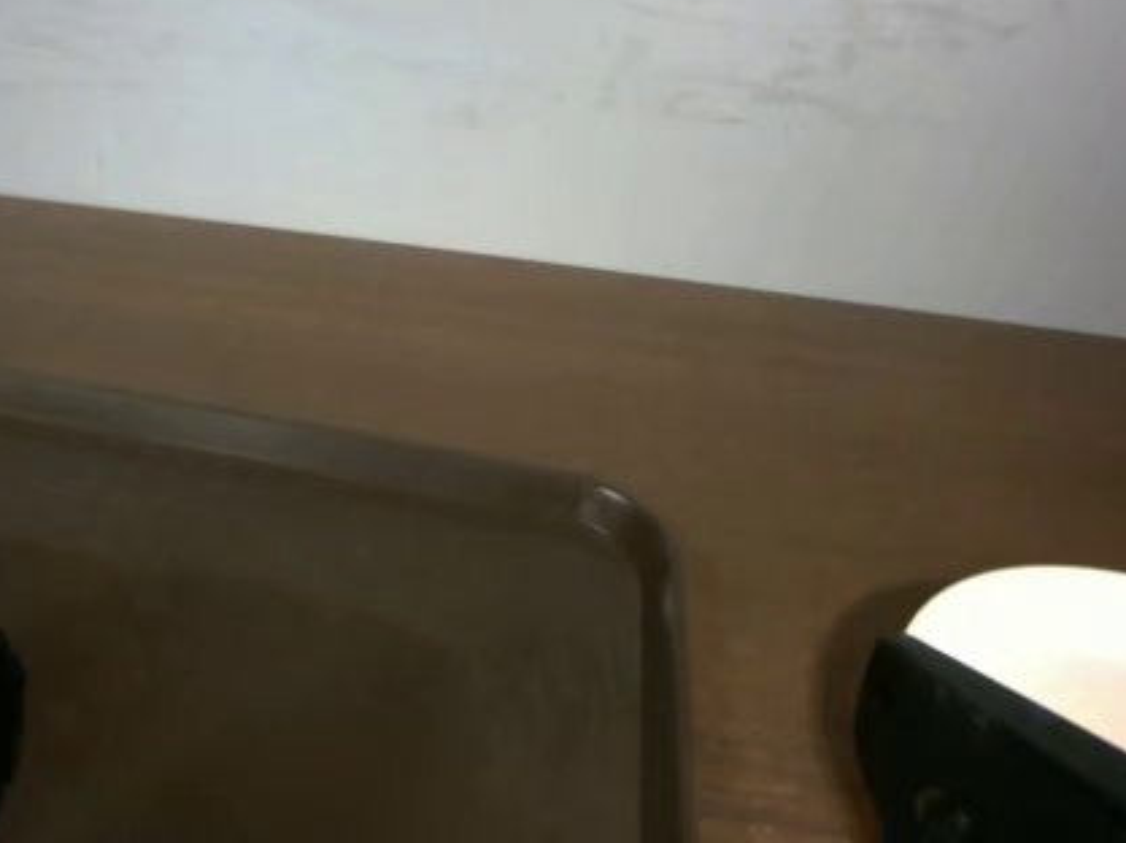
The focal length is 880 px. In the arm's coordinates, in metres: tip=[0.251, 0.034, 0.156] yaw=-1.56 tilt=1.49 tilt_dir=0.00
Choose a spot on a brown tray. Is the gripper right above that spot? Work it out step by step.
Brown tray: at (338, 622)
Going straight down, the gripper lands: below the image
Gap right in the image ≈ -0.024 m
Gap up in the image ≈ 0.164 m
Image right, in the arm's axes = (cos(yaw), sin(yaw)) = (cos(-1.56), sin(-1.56)) = (0.011, -1.000)
Image up, in the arm's axes = (-sin(yaw), cos(yaw)) = (1.000, 0.011)
Move = gap right × image right + gap up × image up = -0.024 × (0.011, -1.000) + 0.164 × (1.000, 0.011) = (0.164, 0.026) m
New position = tip + move = (0.251, 0.034) + (0.164, 0.026) = (0.415, 0.060) m
Distance to move = √(0.164² + 0.026²) = 0.166 m
Lined up (within 0.02 m)? 0.166 ≥ 0.02, so no
